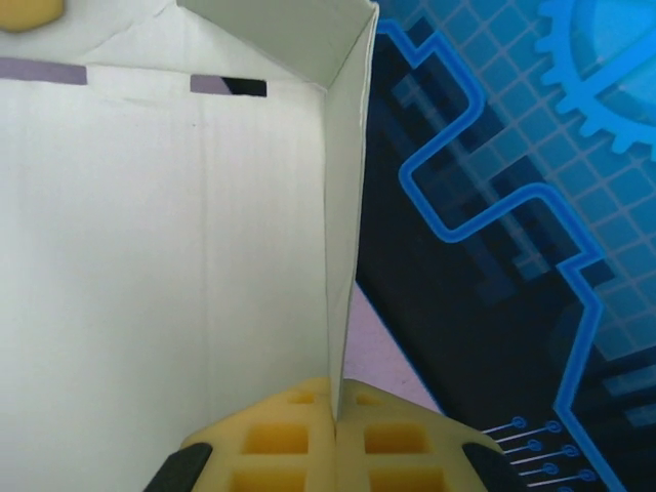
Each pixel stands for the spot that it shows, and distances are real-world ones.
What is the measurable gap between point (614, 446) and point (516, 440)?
117 mm

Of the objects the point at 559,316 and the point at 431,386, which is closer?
the point at 559,316

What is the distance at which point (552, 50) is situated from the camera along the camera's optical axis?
44.2 centimetres

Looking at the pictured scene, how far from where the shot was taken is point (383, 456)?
0.060 m

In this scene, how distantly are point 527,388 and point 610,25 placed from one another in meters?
0.445

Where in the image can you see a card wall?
(343,227)

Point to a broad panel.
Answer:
(155, 257)

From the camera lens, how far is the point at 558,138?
46.0 centimetres

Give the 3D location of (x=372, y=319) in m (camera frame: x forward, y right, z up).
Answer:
(0.600, 0.064, -0.103)

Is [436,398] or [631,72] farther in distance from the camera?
[436,398]

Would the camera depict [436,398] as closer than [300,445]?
No

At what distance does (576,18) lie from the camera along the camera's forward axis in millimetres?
425

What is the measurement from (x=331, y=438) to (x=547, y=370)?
1.830 feet

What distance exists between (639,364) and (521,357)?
12.8 cm

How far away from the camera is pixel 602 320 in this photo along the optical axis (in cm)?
48.0

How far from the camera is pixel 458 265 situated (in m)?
0.556

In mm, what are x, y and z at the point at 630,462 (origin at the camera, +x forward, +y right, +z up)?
(499, 378, -267)

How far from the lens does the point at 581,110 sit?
44.2cm

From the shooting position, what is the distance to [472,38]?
48.1 cm
